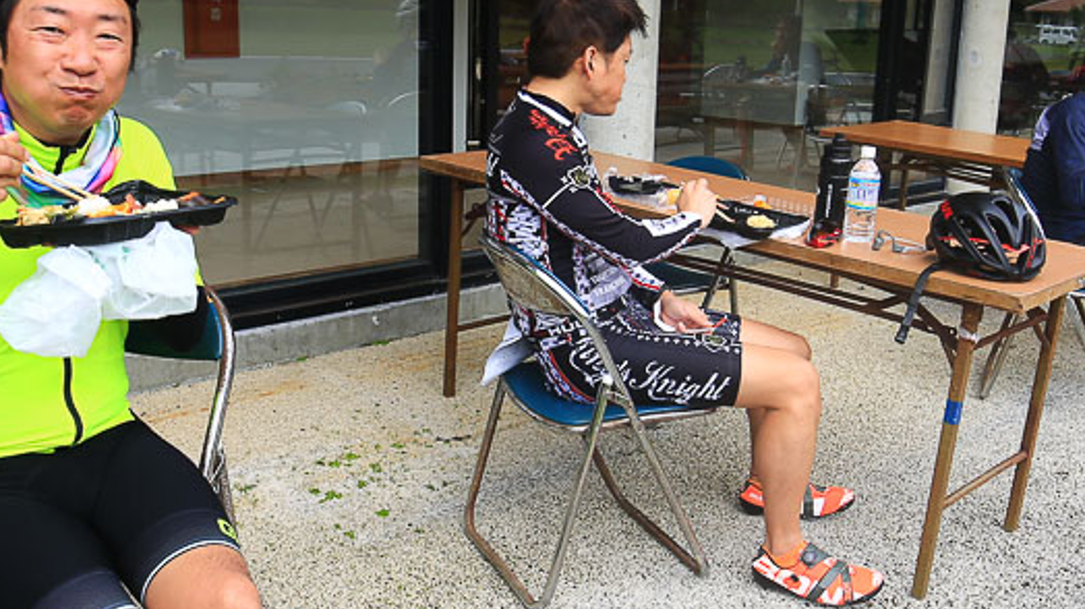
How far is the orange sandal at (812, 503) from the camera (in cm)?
323.6
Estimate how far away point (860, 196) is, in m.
3.01
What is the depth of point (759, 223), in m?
3.08
